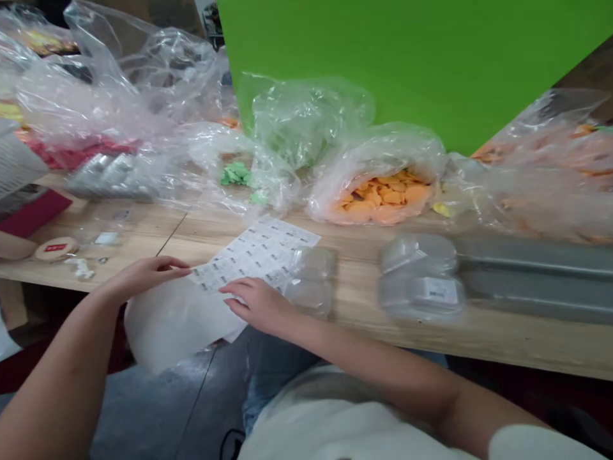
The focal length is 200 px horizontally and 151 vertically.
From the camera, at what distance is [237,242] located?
0.451 meters

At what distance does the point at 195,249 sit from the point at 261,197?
222mm

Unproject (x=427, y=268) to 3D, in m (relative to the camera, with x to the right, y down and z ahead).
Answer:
(0.189, 0.081, 0.345)

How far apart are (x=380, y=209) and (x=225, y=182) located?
0.433m

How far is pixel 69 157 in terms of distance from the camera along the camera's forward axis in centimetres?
53.0

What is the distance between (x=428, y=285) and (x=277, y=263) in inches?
10.29

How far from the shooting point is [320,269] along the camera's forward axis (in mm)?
407

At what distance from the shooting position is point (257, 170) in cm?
48.1

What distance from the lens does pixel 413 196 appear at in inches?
21.19

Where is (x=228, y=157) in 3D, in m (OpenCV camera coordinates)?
(-0.239, -0.295, 0.584)

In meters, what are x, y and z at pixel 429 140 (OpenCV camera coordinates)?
(0.223, -0.221, 0.400)

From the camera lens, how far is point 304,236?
477 millimetres

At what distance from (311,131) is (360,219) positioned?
11.25 inches

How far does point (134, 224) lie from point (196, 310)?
329mm

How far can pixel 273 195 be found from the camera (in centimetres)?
47.9

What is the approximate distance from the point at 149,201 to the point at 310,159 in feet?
1.396

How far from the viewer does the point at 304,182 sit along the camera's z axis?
22.45 inches

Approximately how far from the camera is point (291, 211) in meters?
0.516
